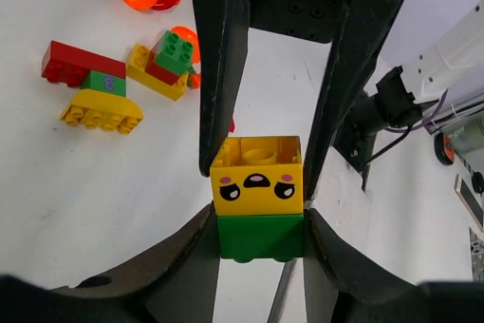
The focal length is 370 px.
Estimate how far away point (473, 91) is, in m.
0.883
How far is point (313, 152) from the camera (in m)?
0.133
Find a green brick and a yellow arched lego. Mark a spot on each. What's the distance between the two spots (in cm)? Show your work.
Green brick: pixel (260, 236), depth ≈ 13.8 cm
Yellow arched lego: pixel (93, 109), depth ≈ 31.7 cm
Offset in the image plane ≈ 17.0 cm
Depth offset = 31.7 - 13.8 = 17.9 cm
Distance = sqrt(offset in the image plane^2 + depth offset^2) = sqrt(17.0^2 + 17.9^2) = 24.7 cm
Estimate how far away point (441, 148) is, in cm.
93.3
